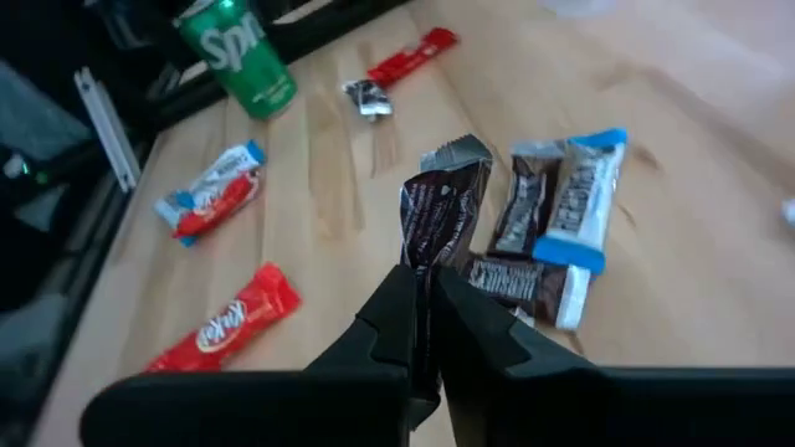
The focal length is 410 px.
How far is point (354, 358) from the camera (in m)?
0.061
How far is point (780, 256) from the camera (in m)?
0.171
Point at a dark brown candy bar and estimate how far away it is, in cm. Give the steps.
Location: (537, 157)
Edges: (511, 195), (551, 204)
Size in pixels = √((551 - 511)² + (204 - 195)²) = 41 px
Physical size ≈ 2.3 cm
Distance = focal length · physical size / size in pixels = 410 · 2.3 / 41 = 23.0 cm
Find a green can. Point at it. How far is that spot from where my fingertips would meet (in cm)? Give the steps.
Where the fingertips would meet: at (434, 290), depth ≈ 10.9 cm
Green can: at (219, 26), depth ≈ 36.3 cm
Forward = object depth - fingertip depth = 36.3 - 10.9 = 25.4 cm
Right of the fingertips ≈ -17.0 cm
Down from the fingertips ≈ -19.4 cm
Total distance = √(forward² + right² + down²) = √(25.4² + (-17.0)² + (-19.4)²) = 36.2 cm
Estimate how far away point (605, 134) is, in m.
0.236
